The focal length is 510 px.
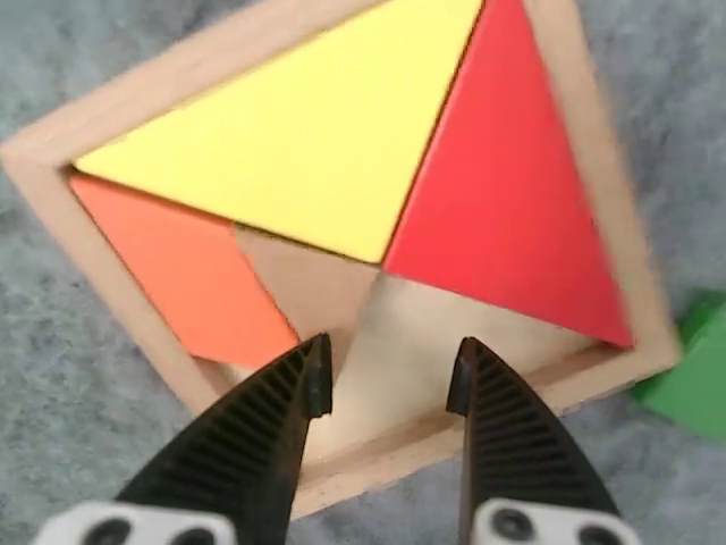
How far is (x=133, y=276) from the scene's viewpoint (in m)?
0.12

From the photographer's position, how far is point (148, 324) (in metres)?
0.13

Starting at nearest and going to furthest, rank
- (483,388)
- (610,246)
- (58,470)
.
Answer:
(483,388) < (610,246) < (58,470)

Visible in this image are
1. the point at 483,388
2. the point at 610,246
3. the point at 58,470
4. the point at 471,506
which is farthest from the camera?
the point at 58,470

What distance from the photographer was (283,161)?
0.11 m

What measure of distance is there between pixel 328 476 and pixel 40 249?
0.10 metres

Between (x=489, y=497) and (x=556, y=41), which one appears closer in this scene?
(x=489, y=497)

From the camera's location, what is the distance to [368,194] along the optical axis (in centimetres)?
11.8

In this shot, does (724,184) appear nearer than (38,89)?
No

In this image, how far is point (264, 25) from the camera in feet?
0.34

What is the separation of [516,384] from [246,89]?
8.3cm

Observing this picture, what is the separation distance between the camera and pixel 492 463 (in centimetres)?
8.7

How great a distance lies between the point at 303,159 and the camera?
11.4 cm

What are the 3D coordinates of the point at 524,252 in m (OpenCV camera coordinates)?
(0.041, -0.004, 0.128)

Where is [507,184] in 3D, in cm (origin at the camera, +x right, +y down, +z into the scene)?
(3.5, -1.9, 12.1)

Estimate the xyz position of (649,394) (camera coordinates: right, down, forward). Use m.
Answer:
(0.084, 0.037, 0.149)

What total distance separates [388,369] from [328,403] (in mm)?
31

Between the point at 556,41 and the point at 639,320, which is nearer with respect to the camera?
the point at 556,41

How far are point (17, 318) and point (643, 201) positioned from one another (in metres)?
0.17

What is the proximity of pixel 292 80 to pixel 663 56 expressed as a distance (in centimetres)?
8.9

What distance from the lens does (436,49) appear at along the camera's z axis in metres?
0.11

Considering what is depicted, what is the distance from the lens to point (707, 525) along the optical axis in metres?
0.19

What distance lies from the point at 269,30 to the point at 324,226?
43 millimetres
